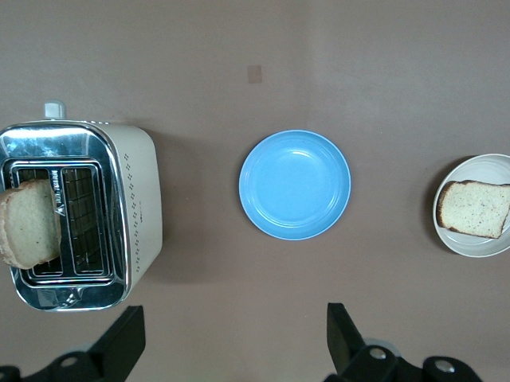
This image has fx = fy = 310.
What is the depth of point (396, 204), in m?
0.58
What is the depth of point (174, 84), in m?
0.53
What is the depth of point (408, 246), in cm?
60.0
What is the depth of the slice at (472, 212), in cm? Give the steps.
Physical size ≈ 9.9 cm
Edge pixels: (470, 234), (476, 182)
Apparent size = √((476 − 470)² + (234 − 182)²) = 52 px
Distance from the camera = focal length × physical size / apparent size = 310 × 9.9 / 52 = 59.0 cm
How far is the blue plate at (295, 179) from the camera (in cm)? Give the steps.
Physical size ≈ 19.9 cm
Edge pixels: (239, 185), (350, 185)
Apparent size = 350 − 239 = 111 px
Distance from the camera = focal length × physical size / apparent size = 310 × 19.9 / 111 = 55.6 cm
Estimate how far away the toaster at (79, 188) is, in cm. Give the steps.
Physical size ≈ 24.5 cm
Edge pixels: (76, 121), (86, 309)
Apparent size = √((86 − 76)² + (309 − 121)²) = 188 px
Distance from the camera = focal length × physical size / apparent size = 310 × 24.5 / 188 = 40.4 cm
